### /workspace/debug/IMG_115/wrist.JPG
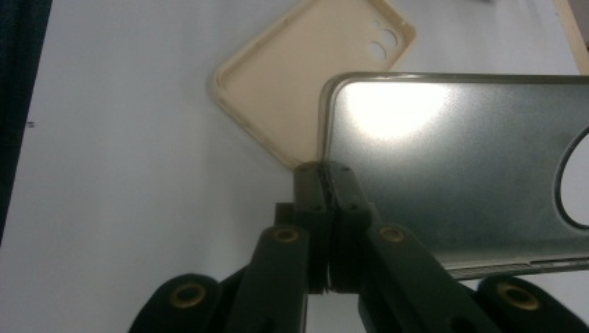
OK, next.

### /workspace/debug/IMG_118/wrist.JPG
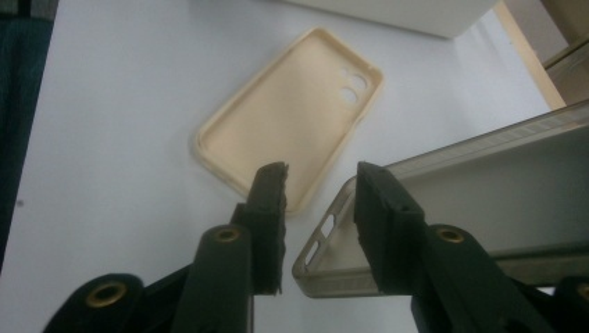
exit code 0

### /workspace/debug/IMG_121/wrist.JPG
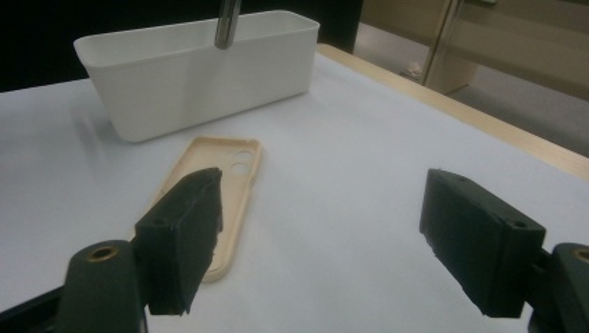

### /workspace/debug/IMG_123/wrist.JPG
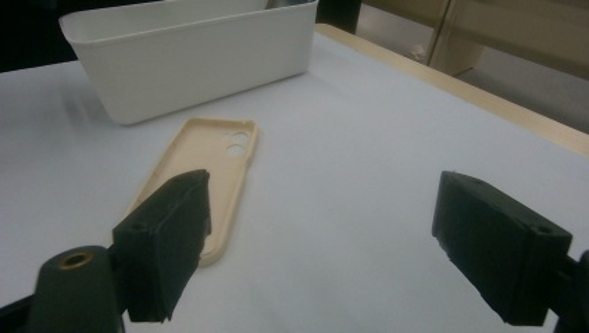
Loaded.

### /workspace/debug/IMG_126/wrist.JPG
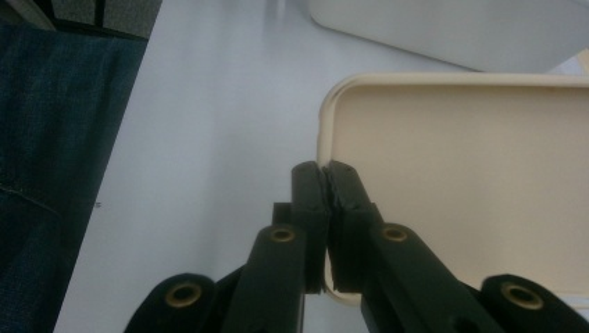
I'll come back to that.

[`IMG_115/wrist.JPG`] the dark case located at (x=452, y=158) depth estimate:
0.093 meters.
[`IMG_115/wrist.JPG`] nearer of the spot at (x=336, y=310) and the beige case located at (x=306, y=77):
The spot at (x=336, y=310).
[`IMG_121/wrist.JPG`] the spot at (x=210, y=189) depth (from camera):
0.086 meters.
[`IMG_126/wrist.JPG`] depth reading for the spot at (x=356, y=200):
0.081 meters.
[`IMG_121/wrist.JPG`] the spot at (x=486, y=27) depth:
1.433 meters.
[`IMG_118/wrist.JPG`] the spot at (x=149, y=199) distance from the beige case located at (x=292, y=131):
0.103 meters.
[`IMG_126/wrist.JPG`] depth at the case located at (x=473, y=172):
0.134 meters.
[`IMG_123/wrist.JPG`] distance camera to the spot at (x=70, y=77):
0.400 meters.
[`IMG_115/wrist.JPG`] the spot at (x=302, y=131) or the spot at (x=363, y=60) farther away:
The spot at (x=363, y=60).
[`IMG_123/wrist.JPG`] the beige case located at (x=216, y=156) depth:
0.292 meters.
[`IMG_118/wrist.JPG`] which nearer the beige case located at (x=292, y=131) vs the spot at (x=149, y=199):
The spot at (x=149, y=199).
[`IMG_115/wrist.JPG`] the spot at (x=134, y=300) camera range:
0.135 meters.
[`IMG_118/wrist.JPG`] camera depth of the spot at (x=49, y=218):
0.146 meters.
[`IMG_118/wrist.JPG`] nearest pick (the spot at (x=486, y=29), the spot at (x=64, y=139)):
The spot at (x=64, y=139).
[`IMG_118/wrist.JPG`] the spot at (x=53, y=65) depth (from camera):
0.179 meters.
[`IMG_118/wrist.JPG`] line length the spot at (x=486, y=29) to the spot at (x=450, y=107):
0.183 meters.
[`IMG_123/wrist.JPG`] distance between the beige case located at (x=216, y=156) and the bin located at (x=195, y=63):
0.108 meters.
